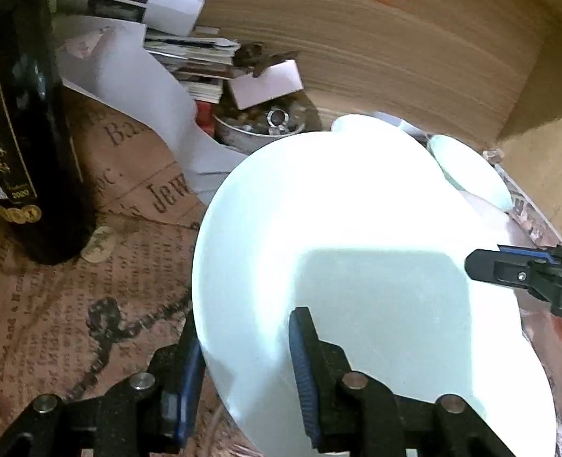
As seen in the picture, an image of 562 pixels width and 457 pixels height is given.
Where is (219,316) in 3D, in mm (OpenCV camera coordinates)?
(-20, 30, 108)

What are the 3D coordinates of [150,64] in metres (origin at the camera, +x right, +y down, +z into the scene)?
(-0.095, -0.123, 0.210)

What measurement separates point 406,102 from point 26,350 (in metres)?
0.517

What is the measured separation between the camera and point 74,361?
0.157 m

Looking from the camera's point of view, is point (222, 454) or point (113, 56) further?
point (113, 56)

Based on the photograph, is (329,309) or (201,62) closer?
(329,309)

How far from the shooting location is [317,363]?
91 millimetres

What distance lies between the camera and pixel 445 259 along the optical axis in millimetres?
179

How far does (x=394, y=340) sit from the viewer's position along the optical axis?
147mm

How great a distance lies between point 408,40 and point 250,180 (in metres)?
0.363

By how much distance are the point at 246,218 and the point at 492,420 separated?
0.536 feet

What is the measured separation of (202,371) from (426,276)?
0.134 metres

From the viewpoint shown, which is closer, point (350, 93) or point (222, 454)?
point (222, 454)

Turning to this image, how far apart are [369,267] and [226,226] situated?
7.7cm

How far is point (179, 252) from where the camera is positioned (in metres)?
0.237

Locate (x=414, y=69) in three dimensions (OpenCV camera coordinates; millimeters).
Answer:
(191, -220, 396)

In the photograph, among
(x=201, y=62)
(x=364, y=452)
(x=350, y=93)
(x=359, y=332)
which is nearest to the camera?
(x=364, y=452)

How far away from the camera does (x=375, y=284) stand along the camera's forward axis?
0.159 m

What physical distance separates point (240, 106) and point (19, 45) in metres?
0.225

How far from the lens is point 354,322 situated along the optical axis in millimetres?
144

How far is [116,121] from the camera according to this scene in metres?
0.211

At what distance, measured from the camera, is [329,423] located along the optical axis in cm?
6.9

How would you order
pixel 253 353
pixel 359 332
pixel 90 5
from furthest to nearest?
pixel 90 5 > pixel 359 332 > pixel 253 353
